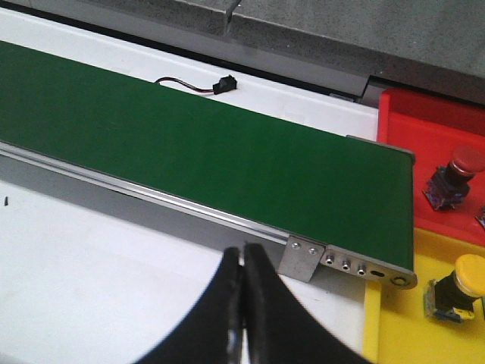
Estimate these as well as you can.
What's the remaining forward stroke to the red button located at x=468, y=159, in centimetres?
29.2 centimetres
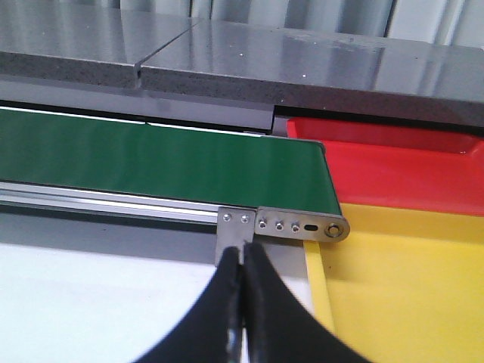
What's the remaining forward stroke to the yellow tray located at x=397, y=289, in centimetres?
18.8 centimetres
